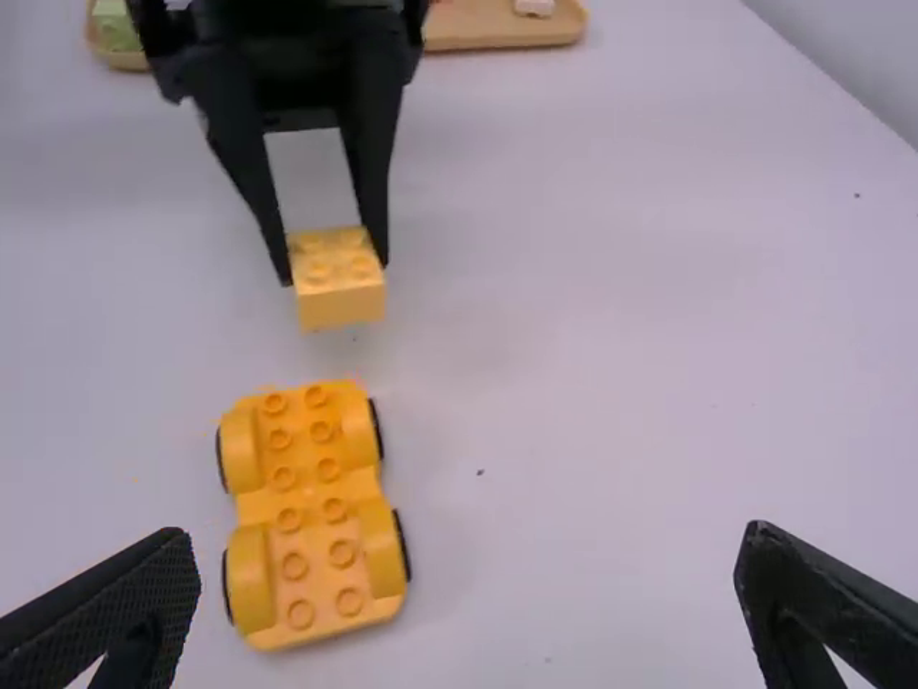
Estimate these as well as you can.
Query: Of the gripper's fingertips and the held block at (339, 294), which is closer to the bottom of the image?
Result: The gripper's fingertips are closer to the bottom edge than the held block at (339, 294).
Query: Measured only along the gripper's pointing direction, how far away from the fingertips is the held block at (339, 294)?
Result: Roughly 4.5 in ahead of the tips.
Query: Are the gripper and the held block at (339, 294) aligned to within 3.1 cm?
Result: no
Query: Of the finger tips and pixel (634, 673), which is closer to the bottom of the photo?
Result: Pixel (634, 673) is nearer the bottom of the photo than the finger tips.
